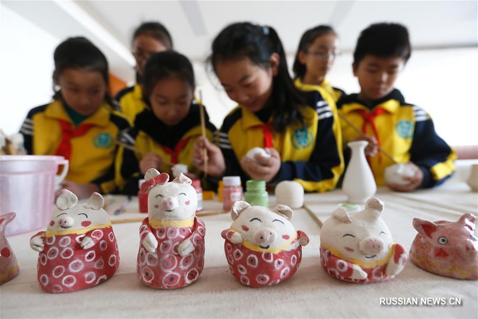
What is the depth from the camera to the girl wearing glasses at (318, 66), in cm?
142.3
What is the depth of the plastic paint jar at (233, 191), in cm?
77.5
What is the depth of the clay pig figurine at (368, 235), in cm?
35.4
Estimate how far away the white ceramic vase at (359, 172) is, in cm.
76.3
